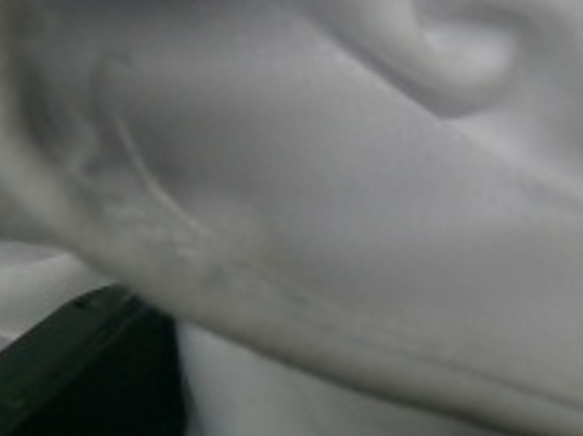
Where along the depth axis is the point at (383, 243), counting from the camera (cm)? 7.3 centimeters.
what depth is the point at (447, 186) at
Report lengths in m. 0.074 meters.
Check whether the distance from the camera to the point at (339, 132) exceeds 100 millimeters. No.
